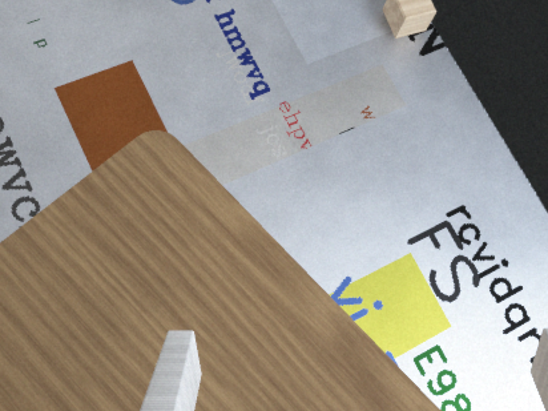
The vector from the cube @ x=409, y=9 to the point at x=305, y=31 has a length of 5.2 centimeters.
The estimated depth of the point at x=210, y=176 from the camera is 26.6 centimeters.
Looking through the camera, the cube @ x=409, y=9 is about 28.1 centimeters away.
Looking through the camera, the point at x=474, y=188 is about 27.7 centimeters away.
